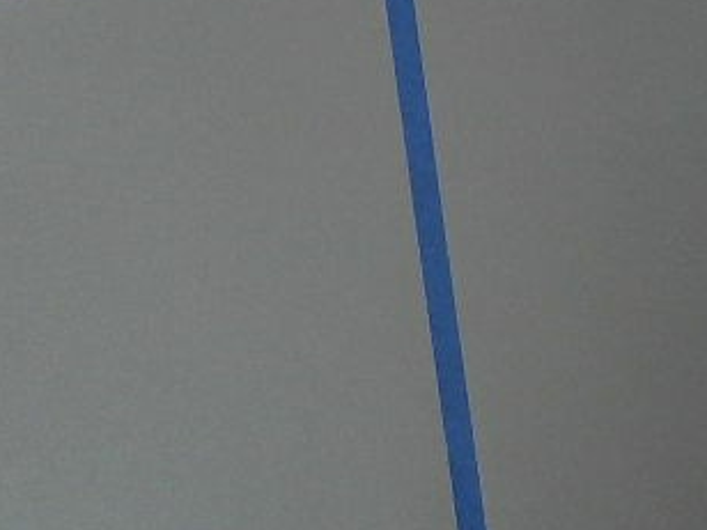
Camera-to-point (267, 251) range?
15.0in

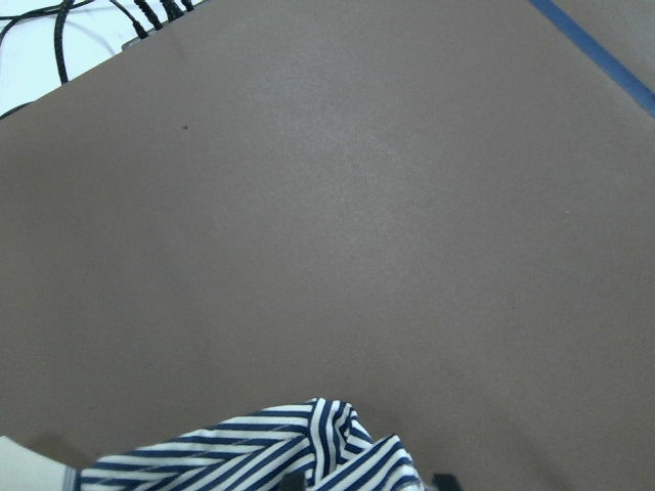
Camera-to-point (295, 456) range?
7.7in

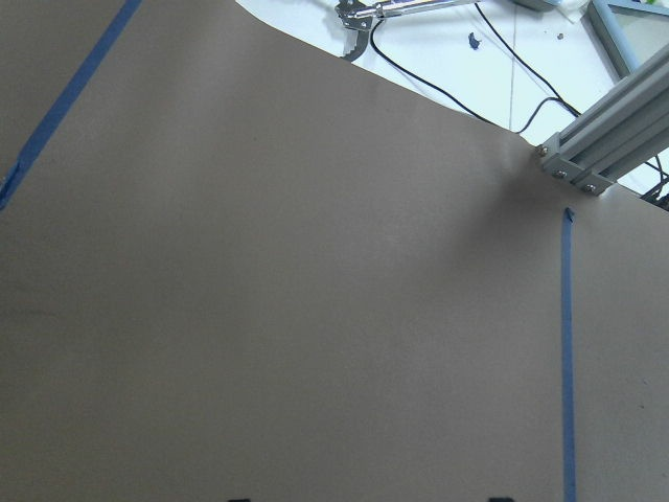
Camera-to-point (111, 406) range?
10.1in

